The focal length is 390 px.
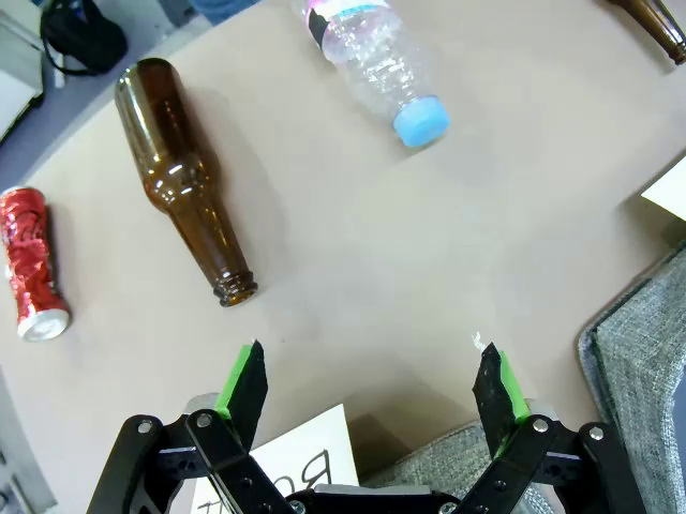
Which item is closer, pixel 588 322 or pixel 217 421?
pixel 217 421

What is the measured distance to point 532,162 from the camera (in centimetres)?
19.9

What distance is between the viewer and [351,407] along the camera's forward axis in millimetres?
209

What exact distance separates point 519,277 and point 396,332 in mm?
74

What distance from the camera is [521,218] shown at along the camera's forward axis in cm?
19.8

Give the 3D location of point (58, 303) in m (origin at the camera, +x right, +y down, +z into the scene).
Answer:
(-0.230, 0.021, 0.243)

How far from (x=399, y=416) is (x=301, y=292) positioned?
89 millimetres

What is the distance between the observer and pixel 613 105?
0.633 feet

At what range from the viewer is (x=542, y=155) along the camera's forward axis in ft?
0.65

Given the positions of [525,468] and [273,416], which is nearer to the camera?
[525,468]

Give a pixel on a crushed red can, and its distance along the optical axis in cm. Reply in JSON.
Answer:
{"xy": [32, 262], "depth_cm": 23.8}

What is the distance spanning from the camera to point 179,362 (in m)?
0.23

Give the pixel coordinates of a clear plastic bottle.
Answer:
[375,64]

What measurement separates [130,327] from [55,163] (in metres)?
0.18

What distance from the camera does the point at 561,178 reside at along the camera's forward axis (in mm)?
195

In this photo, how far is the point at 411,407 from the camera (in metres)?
0.20

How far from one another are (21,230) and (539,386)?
0.40 m

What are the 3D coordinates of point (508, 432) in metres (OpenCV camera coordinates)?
(0.043, 0.043, 0.095)

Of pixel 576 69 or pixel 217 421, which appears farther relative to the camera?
pixel 576 69
